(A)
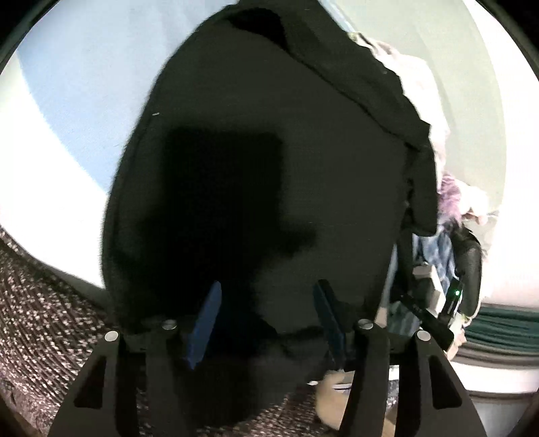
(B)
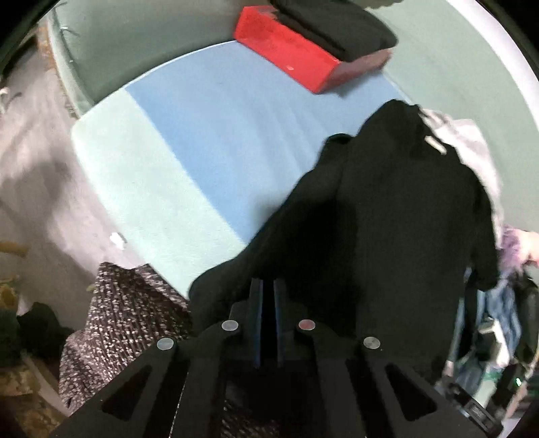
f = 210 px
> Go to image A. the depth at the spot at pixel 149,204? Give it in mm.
118 millimetres.
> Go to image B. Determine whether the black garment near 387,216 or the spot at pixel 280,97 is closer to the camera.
The black garment near 387,216.
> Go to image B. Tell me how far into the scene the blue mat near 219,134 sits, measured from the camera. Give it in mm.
188 millimetres.
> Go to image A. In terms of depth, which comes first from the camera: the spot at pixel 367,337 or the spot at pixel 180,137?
The spot at pixel 367,337.
